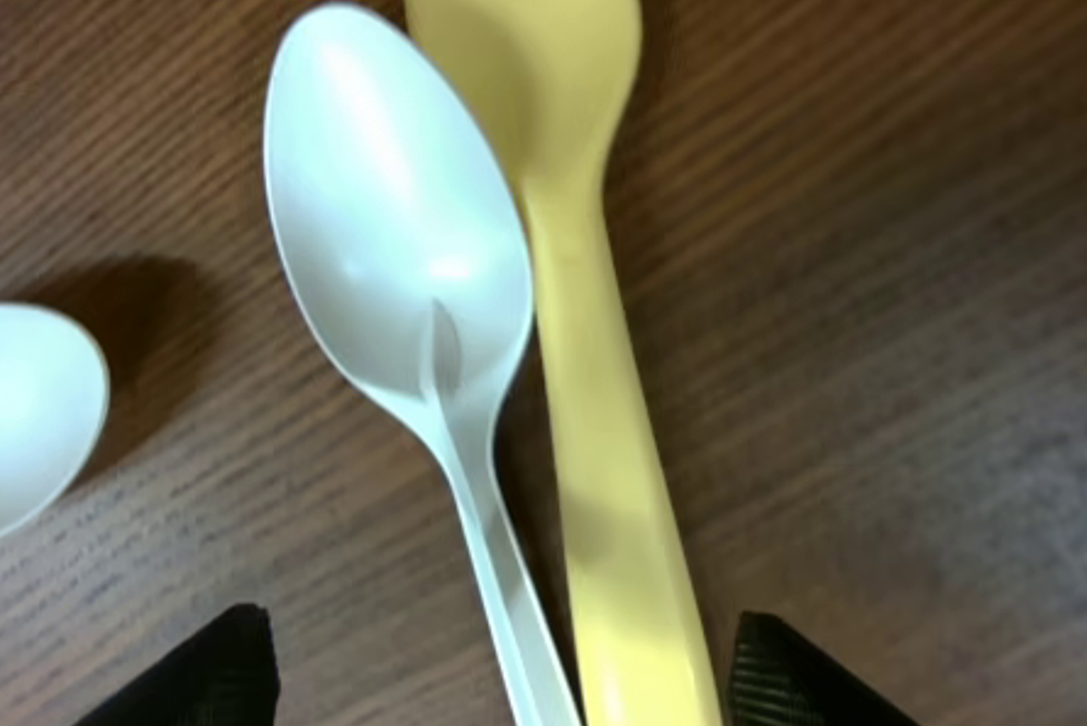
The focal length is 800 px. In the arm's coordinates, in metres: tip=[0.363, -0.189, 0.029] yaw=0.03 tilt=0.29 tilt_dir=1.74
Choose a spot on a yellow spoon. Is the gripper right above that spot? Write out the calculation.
Yellow spoon: at (587, 287)
Going straight down, the gripper lands at: (510, 537)
Offset right in the picture: about 0.011 m
Offset up in the picture: about 0.042 m
Picture right, in the arm's axes = (cos(yaw), sin(yaw)) = (cos(0.03), sin(0.03)) = (1.000, 0.030)
Picture up, in the arm's axes = (-sin(yaw), cos(yaw)) = (-0.030, 1.000)
Move = offset right * picture right + offset up * picture up = 0.011 * (1.000, 0.030) + 0.042 * (-0.030, 1.000) = (0.010, 0.042) m
Goal = tip + move = (0.363, -0.189) + (0.010, 0.042) = (0.373, -0.147) m
Distance to move = sqrt(0.010^2 + 0.042^2) = 0.043 m
Lined up (within 0.02 m)? 0.043 >= 0.02, so no
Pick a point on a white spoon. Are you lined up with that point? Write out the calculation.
White spoon: at (411, 262)
Going straight down, the gripper lands at: (510, 537)
Offset right in the picture: about -0.016 m
Offset up in the picture: about 0.045 m
Picture right, in the arm's axes = (cos(yaw), sin(yaw)) = (cos(0.03), sin(0.03)) = (1.000, 0.030)
Picture up, in the arm's axes = (-sin(yaw), cos(yaw)) = (-0.030, 1.000)
Move = offset right * picture right + offset up * picture up = -0.016 * (1.000, 0.030) + 0.045 * (-0.030, 1.000) = (-0.017, 0.045) m
Goal = tip + move = (0.363, -0.189) + (-0.017, 0.045) = (0.346, -0.144) m
Distance to move = sqrt((-0.017)^2 + 0.045^2) = 0.048 m
Lined up (within 0.02 m)? 0.048 >= 0.02, so no
